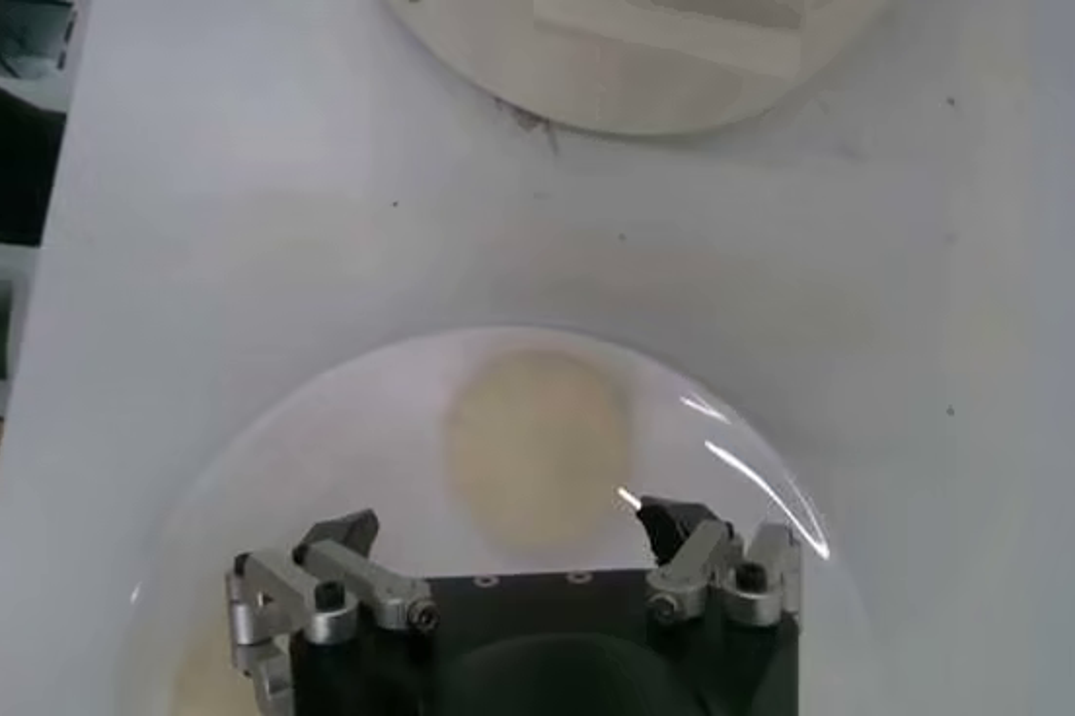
I'm curious how wide the baozi is. Answer: About 88 mm.
Camera-to-baozi range? Answer: About 296 mm.
